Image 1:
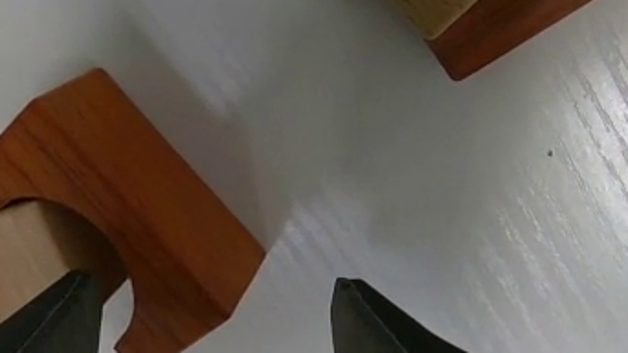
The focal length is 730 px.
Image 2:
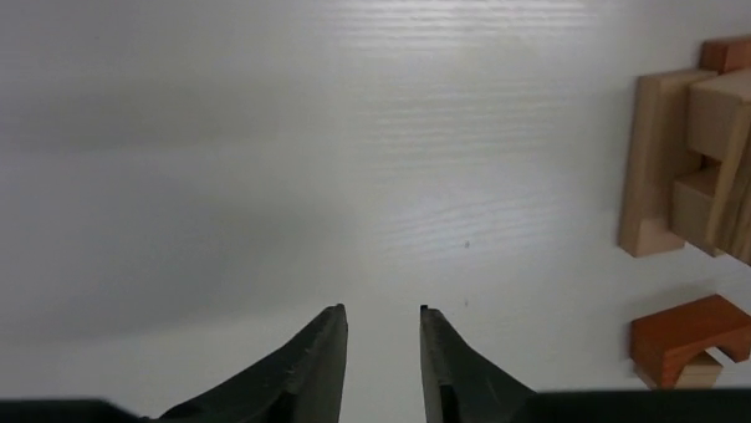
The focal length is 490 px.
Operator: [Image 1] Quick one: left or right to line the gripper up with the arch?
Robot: left
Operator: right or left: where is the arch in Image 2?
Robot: right
